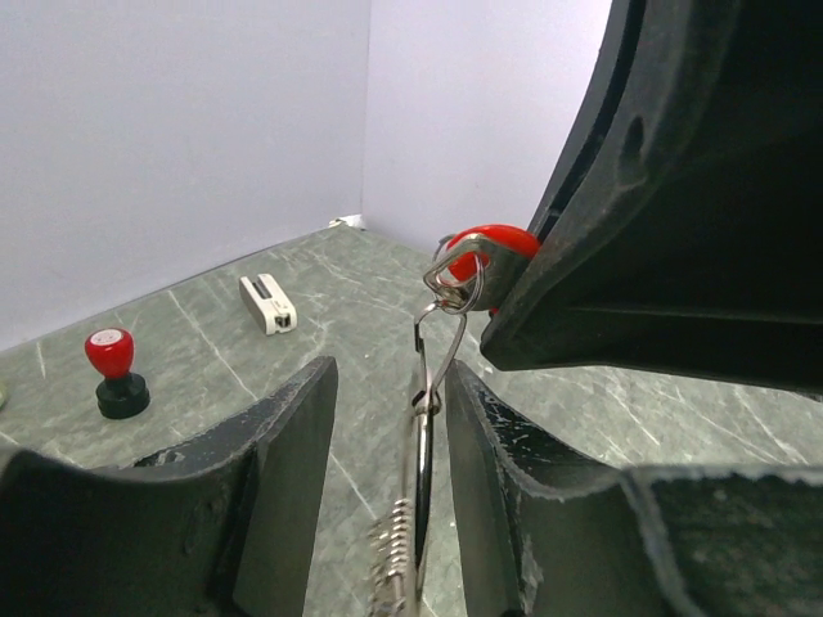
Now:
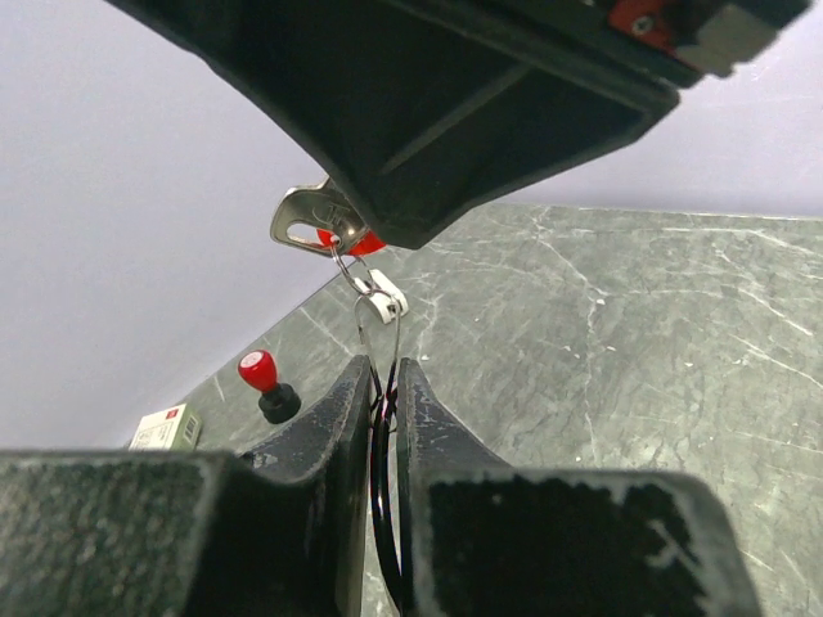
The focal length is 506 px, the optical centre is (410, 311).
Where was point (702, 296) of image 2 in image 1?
[577, 388]
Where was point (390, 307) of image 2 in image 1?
[277, 319]
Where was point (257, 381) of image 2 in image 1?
[105, 363]
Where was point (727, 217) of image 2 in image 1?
hidden
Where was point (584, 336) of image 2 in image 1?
hidden
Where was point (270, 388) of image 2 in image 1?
[118, 376]
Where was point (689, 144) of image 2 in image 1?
hidden
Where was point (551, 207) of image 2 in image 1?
hidden
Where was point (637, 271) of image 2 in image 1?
hidden
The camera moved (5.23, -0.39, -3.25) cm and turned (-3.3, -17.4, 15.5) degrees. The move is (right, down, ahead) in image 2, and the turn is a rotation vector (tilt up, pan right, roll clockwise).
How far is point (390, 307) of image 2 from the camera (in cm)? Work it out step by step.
Match in image 1: (277, 319)
Lens distortion: small
With the camera's turn undone = (277, 319) rotated by (3.3, 17.4, -15.5) degrees = (435, 304)
Disparity in x = 435 - 390 = 45 px
Pixels from centre = 435 - 410 = 25 px
Depth = (focal length · move right - pixels from centre · move ahead) / disparity = (506 · 5.23 - 25 · (-3.25)) / 45 = (2646.38 - (-81.25)) / 45 = 2727.63 / 45 = 60.6 cm
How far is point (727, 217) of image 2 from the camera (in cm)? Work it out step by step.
Match in image 1: hidden, so can't triangulate
Depth ≈ 58.3 cm
